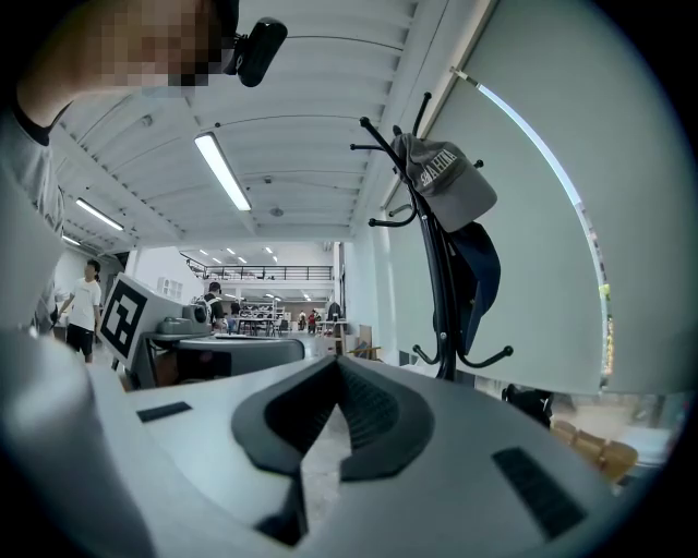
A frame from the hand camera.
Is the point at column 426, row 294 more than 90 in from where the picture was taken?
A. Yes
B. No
B
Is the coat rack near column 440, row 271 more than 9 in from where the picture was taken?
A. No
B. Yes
B
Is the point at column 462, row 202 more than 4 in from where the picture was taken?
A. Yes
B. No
A
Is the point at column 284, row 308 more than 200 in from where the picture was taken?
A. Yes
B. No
B
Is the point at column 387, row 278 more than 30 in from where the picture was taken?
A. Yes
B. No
A
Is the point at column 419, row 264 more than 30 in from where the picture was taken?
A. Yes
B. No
A
